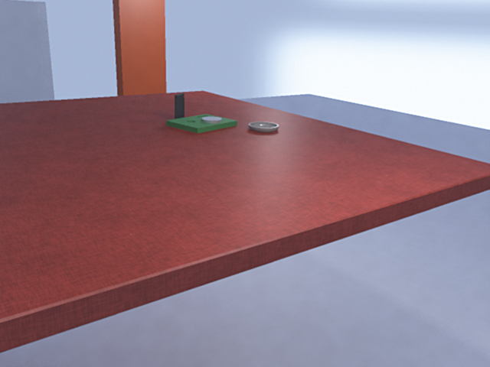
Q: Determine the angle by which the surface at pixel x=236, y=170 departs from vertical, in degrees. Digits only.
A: 90
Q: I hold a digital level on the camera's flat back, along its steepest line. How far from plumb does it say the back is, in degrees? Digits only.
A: 19
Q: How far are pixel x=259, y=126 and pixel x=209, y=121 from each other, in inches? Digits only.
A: 4
